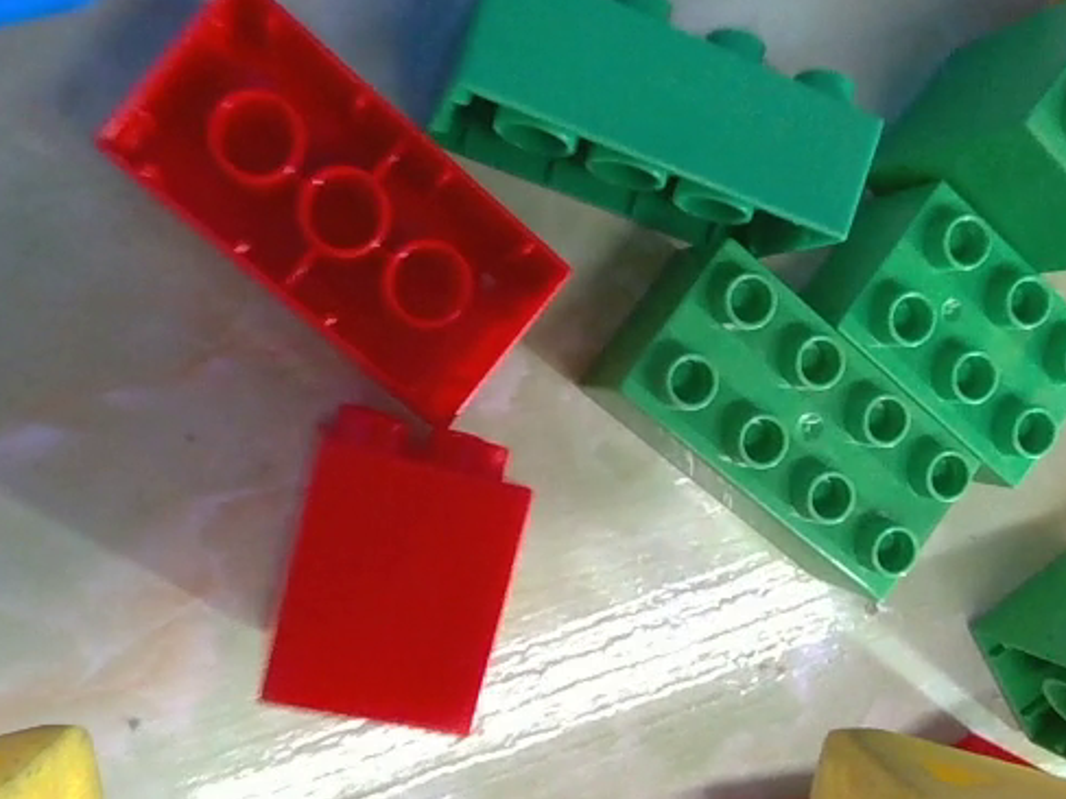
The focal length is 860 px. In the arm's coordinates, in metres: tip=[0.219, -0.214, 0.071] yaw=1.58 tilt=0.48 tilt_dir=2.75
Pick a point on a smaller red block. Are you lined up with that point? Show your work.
Smaller red block: pixel (396, 568)
Where the gripper would land: (415, 644)
Error right in the picture ≈ -0.002 m
Error up in the picture ≈ 0.011 m
Picture right, in the arm's axes = (cos(yaw), sin(yaw)) = (cos(1.58), sin(1.58)) = (-0.009, 1.000)
Picture up, in the arm's axes = (-sin(yaw), cos(yaw)) = (-1.000, -0.009)
Move = error right × picture right + error up × picture up = -0.002 × (-0.009, 1.000) + 0.011 × (-1.000, -0.009) = (-0.011, -0.002) m
Target = tip + move = (0.219, -0.214) + (-0.011, -0.002) = (0.208, -0.216) m
Length of the move = √((-0.011)² + (-0.002)²) = 0.011 m
Lined up (within 0.02 m)? 0.011 < 0.02, so yes
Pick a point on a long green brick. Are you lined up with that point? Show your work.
Long green brick: pixel (658, 101)
Where the gripper would land: (415, 644)
Error right in the picture ≈ 0.035 m
Error up in the picture ≈ 0.078 m
Picture right, in the arm's axes = (cos(yaw), sin(yaw)) = (cos(1.58), sin(1.58)) = (-0.009, 1.000)
Picture up, in the arm's axes = (-sin(yaw), cos(yaw)) = (-1.000, -0.009)
Move = error right × picture right + error up × picture up = 0.035 × (-0.009, 1.000) + 0.078 × (-1.000, -0.009) = (-0.078, 0.034) m
Target = tip + move = (0.219, -0.214) + (-0.078, 0.034) = (0.141, -0.180) m
Length of the move = √((-0.078)² + 0.034²) = 0.085 m
Lined up (within 0.02 m)? 0.085 ≥ 0.02, so no
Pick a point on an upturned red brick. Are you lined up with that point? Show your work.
Upturned red brick: pixel (335, 193)
Where the gripper would land: (415, 644)
Error right in the picture ≈ -0.010 m
Error up in the picture ≈ 0.065 m
Picture right, in the arm's axes = (cos(yaw), sin(yaw)) = (cos(1.58), sin(1.58)) = (-0.009, 1.000)
Picture up, in the arm's axes = (-sin(yaw), cos(yaw)) = (-1.000, -0.009)
Move = error right × picture right + error up × picture up = -0.010 × (-0.009, 1.000) + 0.065 × (-1.000, -0.009) = (-0.065, -0.011) m
Target = tip + move = (0.219, -0.214) + (-0.065, -0.011) = (0.154, -0.225) m
Length of the move = √((-0.065)² + (-0.011)²) = 0.066 m
Lined up (within 0.02 m)? 0.066 ≥ 0.02, so no
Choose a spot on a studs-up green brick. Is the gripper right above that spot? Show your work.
Studs-up green brick: pixel (804, 418)
Where the gripper would land: (415, 644)
Error right in the picture ≈ 0.068 m
Error up in the picture ≈ 0.032 m
Picture right, in the arm's axes = (cos(yaw), sin(yaw)) = (cos(1.58), sin(1.58)) = (-0.009, 1.000)
Picture up, in the arm's axes = (-sin(yaw), cos(yaw)) = (-1.000, -0.009)
Move = error right × picture right + error up × picture up = 0.068 × (-0.009, 1.000) + 0.032 × (-1.000, -0.009) = (-0.033, 0.068) m
Target = tip + move = (0.219, -0.214) + (-0.033, 0.068) = (0.186, -0.146) m
Length of the move = √((-0.033)² + 0.068²) = 0.076 m
Lined up (within 0.02 m)? 0.076 ≥ 0.02, so no
